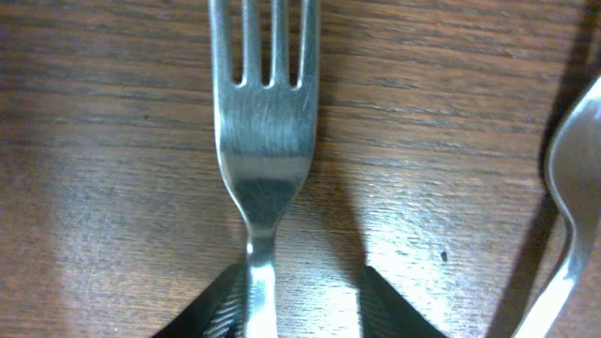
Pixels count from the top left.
**Question:** Check whether the spot at pixel (x=418, y=27) lies at a greater depth than the spot at pixel (x=498, y=318).
(a) No
(b) Yes
**Answer:** a

**Question:** Distance of the spot at pixel (x=319, y=169) from camera < 2in?
(a) Yes
(b) No
**Answer:** b

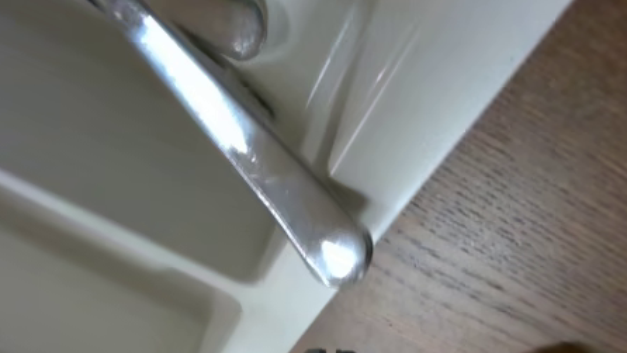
**Question:** Check whether the spot at pixel (x=2, y=259) lies at a greater depth than the spot at pixel (x=274, y=291).
(a) No
(b) Yes
**Answer:** b

**Question:** Distance of the spot at pixel (x=217, y=289) from camera < 2in?
(a) No
(b) Yes
**Answer:** a

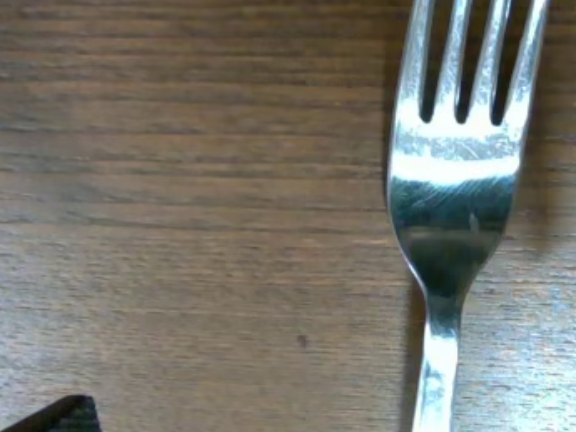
**Question:** Check whether the spot at pixel (x=7, y=99) lies at a greater depth than the spot at pixel (x=433, y=137).
(a) Yes
(b) No
**Answer:** a

**Question:** Distance of the spot at pixel (x=511, y=336) from camera < 8in?
(a) Yes
(b) No
**Answer:** a

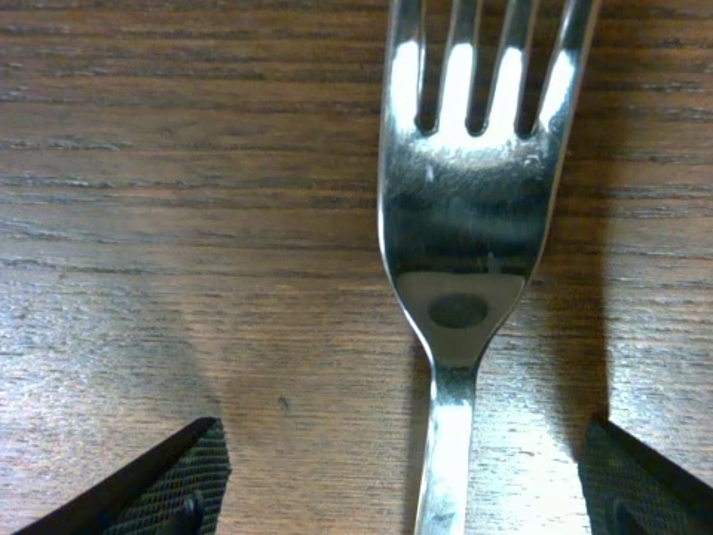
**Question:** Check whether the spot at pixel (x=391, y=437) lies at a greater depth than the spot at pixel (x=299, y=100).
(a) No
(b) Yes
**Answer:** b

**Question:** Distance of the spot at pixel (x=271, y=488) from camera < 2in?
(a) No
(b) Yes
**Answer:** a

